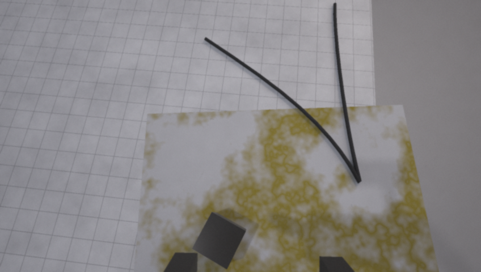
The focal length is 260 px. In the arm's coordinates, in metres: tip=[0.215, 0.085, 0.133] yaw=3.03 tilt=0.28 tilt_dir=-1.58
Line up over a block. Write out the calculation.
Block: pixel (219, 239)
Where the gripper would land: (254, 238)
Error right in the image ~ -0.036 m
Error up in the image ~ 0.001 m
Image right, in the arm's axes = (cos(yaw), sin(yaw)) = (cos(3.03), sin(3.03)) = (-0.994, 0.111)
Image up, in the arm's axes = (-sin(yaw), cos(yaw)) = (-0.111, -0.994)
Move = error right * image right + error up * image up = -0.036 * (-0.994, 0.111) + 0.001 * (-0.111, -0.994) = (0.036, -0.005) m
Target = tip + move = (0.215, 0.085) + (0.036, -0.005) = (0.251, 0.080) m
Distance to move = sqrt(0.036**2 + (-0.005)**2) = 0.036 m
Lined up before the move (within 0.02 m)? 0.036 >= 0.02, so no
